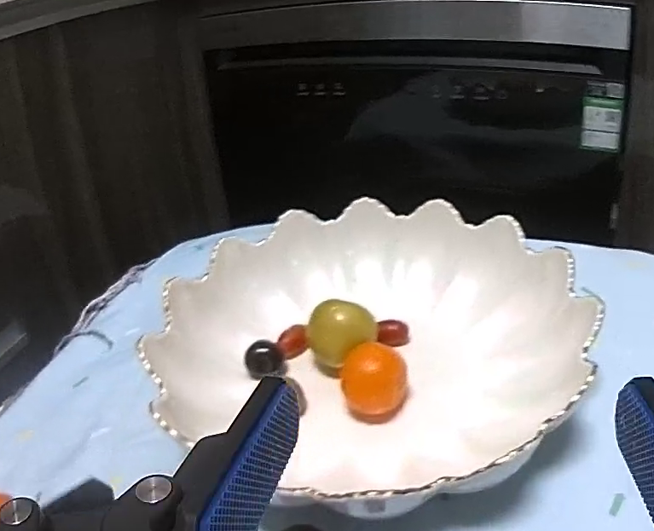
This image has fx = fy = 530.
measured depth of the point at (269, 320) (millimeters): 398
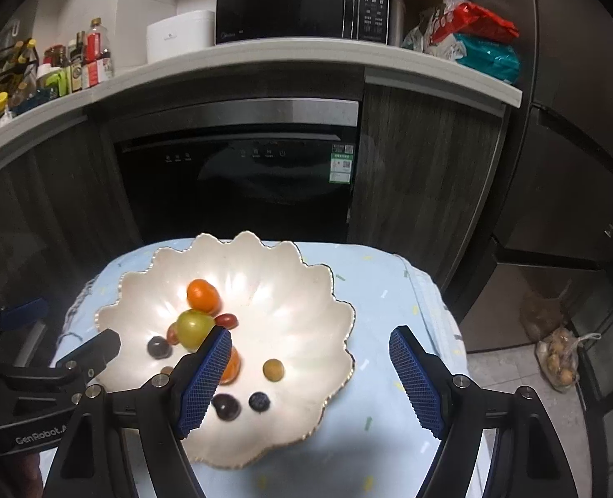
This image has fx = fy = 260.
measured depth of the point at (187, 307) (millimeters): 299
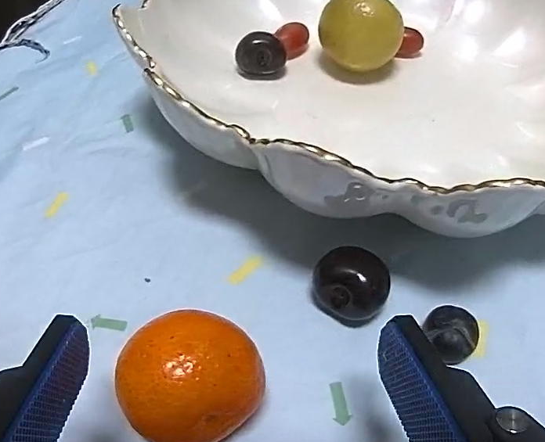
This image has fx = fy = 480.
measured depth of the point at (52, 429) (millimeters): 88
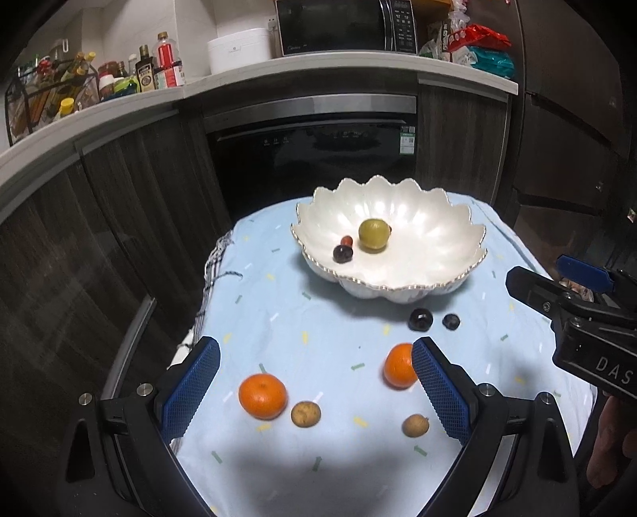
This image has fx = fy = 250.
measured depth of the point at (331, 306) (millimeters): 298
